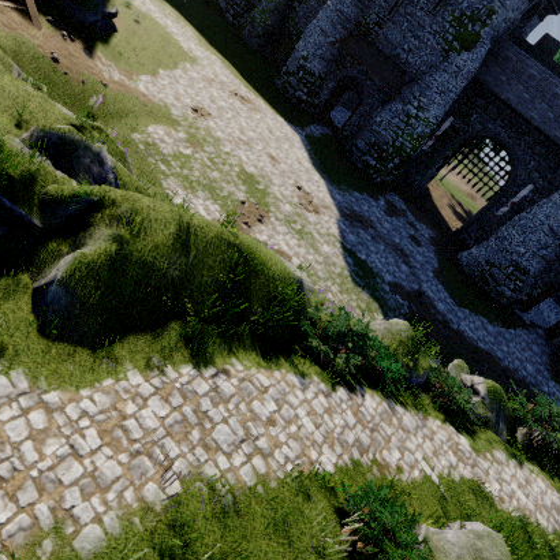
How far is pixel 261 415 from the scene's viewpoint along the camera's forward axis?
8.94 meters

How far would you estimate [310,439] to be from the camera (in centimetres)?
942

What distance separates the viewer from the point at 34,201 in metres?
8.50

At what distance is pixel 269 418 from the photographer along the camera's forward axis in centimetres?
902

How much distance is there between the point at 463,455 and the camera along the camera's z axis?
1308 cm

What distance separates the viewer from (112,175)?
469 inches

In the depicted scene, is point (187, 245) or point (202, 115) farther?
point (202, 115)

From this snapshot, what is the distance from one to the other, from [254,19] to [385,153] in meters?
16.7

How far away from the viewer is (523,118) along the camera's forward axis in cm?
2897

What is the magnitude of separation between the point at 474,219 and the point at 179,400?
2975 centimetres

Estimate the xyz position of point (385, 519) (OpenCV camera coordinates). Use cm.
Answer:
(186, 428, 811)

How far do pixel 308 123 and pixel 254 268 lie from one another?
23824 millimetres

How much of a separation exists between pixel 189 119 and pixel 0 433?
18.8m

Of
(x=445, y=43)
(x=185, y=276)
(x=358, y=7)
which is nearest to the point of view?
(x=185, y=276)

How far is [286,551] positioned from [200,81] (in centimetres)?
2511

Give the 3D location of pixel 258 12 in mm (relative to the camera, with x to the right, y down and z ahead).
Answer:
(-1851, -22149, 35554)

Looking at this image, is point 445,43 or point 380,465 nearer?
point 380,465

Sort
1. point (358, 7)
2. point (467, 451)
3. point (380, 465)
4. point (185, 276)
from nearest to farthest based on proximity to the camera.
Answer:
point (185, 276)
point (380, 465)
point (467, 451)
point (358, 7)

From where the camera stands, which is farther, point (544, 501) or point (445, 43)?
point (445, 43)

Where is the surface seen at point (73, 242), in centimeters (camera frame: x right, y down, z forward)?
(-427, -78, 867)

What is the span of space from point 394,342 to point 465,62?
70.3ft

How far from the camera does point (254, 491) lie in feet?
25.6

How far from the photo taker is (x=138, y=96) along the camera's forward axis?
20493 mm
